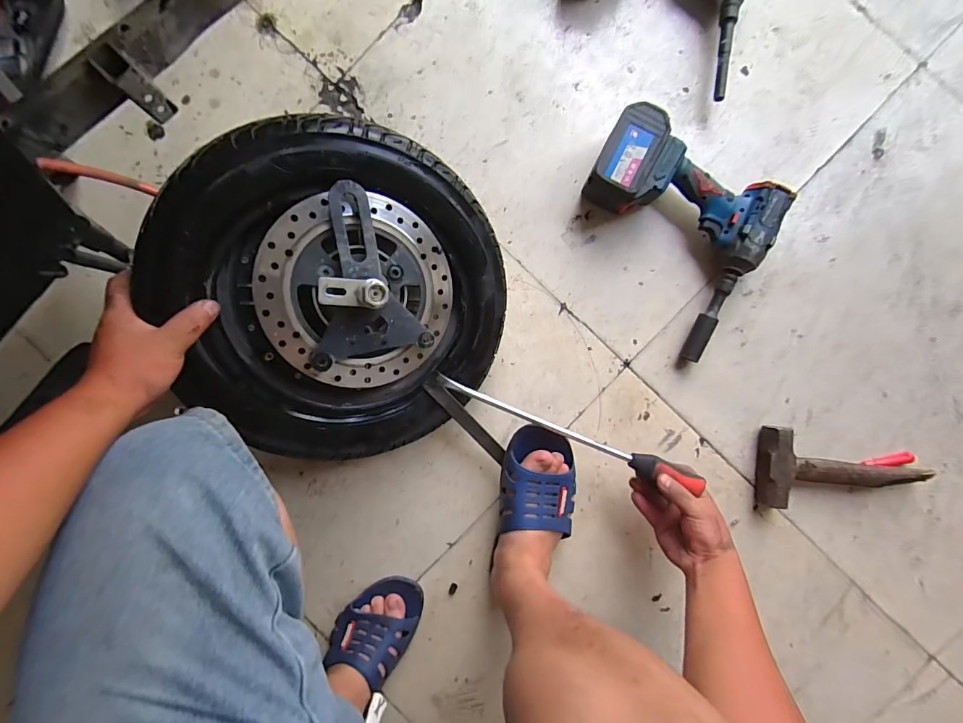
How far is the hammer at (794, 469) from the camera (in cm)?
58.3
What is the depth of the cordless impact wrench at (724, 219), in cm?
56.9
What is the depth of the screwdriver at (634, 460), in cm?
52.4
